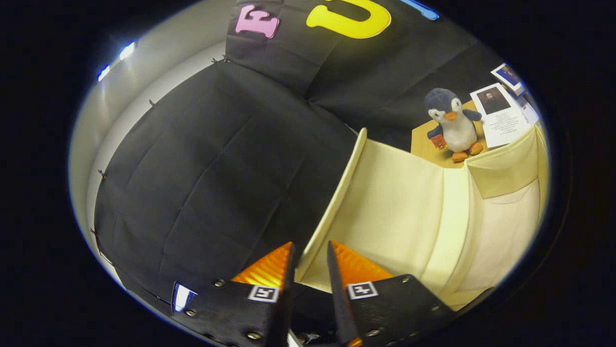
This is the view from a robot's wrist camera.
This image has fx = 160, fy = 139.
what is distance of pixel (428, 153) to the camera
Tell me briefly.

It's about 50.6 cm away.

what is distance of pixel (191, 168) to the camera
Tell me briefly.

It's about 57.3 cm away.

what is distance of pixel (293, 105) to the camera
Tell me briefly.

It's about 82.2 cm away.

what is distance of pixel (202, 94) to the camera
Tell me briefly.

It's about 66.7 cm away.

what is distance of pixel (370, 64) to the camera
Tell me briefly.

It's about 53.4 cm away.

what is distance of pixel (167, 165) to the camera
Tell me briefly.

It's about 53.1 cm away.

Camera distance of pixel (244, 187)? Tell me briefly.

Roughly 63.9 cm.

